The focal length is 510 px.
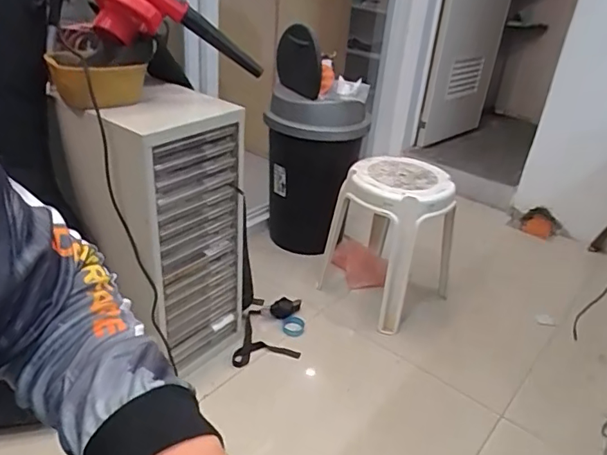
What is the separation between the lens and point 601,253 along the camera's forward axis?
6.840ft

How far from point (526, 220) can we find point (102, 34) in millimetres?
1985

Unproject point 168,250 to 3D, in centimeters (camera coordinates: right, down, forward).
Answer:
(-31.7, 5.3, 120.6)

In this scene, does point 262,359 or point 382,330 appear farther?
point 382,330

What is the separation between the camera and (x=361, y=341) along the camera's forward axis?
1.598 meters

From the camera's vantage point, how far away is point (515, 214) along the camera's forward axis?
2.431 metres

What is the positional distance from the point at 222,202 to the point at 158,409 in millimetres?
993

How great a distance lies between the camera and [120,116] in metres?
1.040

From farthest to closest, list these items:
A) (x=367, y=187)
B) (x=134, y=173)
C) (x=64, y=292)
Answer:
(x=367, y=187) > (x=134, y=173) > (x=64, y=292)

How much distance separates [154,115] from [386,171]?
0.776 m

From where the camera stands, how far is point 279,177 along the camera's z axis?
1.896 m

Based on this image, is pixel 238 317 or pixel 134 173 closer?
pixel 134 173

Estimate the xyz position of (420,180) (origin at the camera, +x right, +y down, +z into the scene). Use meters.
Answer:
(0.354, -0.140, 1.552)

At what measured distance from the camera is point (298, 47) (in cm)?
174.3

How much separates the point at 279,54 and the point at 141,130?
3.020 ft

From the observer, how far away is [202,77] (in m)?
1.618

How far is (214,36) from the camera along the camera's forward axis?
1.170m

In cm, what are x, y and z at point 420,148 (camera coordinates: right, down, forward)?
(65.0, -43.6, 285.1)

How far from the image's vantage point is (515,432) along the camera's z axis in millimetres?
1320

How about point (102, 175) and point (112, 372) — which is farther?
point (102, 175)

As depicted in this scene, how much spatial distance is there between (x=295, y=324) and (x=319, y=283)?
0.803 feet

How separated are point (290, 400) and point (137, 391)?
1213 mm

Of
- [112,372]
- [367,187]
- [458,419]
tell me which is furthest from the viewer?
[367,187]
